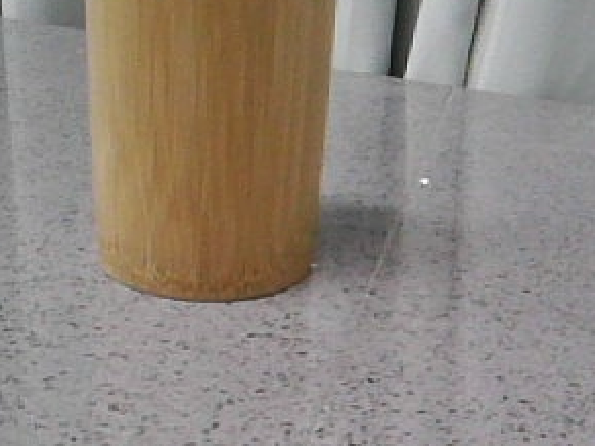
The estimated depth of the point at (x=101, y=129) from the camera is 34.8 cm.
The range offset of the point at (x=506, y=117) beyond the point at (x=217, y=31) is 29.6 cm.
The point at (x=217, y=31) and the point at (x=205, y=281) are 8.6 cm apart.
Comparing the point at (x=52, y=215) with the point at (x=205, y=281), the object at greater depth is the point at (x=52, y=215).
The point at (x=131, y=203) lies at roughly 34.8 cm from the camera.
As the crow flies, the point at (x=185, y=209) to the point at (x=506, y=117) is 32.3 cm.
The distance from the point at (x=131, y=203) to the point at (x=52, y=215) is 8.0 cm.
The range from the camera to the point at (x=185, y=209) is 34.2 cm.
